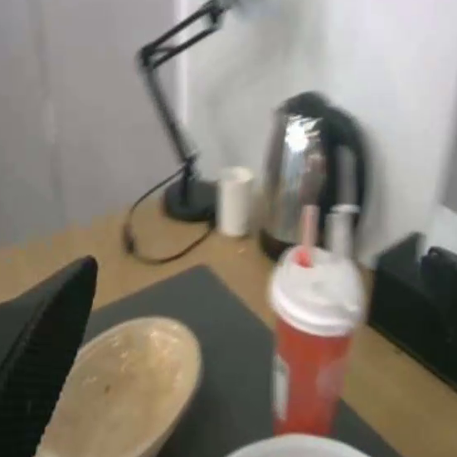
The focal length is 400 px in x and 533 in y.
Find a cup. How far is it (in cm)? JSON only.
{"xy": [234, 189], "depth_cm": 81.1}
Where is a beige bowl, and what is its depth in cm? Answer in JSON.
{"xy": [132, 381], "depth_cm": 50.6}
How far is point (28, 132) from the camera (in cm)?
113.3
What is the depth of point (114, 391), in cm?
49.7
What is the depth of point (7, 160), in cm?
112.9
